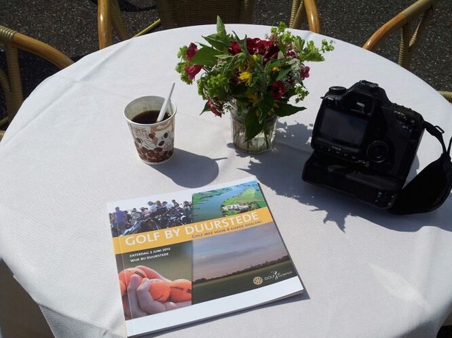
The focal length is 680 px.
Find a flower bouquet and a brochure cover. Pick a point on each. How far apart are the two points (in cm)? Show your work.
Flower bouquet: pixel (250, 79), depth: about 83.2 cm
Brochure cover: pixel (197, 255), depth: about 82.7 cm
Offset in the image plane: about 22.6 cm
Depth offset = 83.2 - 82.7 = 0.5 cm
Total distance = sqrt(offset in the image plane^2 + depth offset^2) = sqrt(22.6^2 + 0.5^2) = 22.6 cm
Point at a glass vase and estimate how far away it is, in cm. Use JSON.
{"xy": [258, 139], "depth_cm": 95.4}
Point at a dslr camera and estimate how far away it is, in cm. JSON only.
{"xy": [363, 144], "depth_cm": 87.9}
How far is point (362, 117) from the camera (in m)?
0.872
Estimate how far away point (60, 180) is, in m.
0.901
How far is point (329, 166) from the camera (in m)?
0.898
